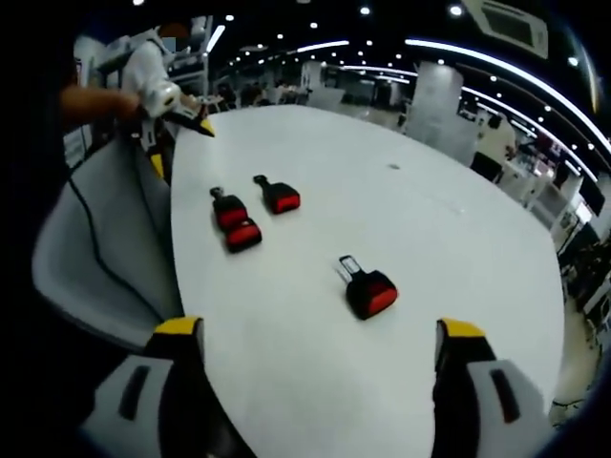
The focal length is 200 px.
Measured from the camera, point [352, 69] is 375.1 centimeters away.
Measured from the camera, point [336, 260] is 27.7 centimeters away.
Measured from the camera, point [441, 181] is 54.6 centimeters away.
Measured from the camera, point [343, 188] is 43.1 centimeters away.
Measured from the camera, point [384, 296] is 20.7 centimeters away.
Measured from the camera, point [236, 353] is 17.1 centimeters away.
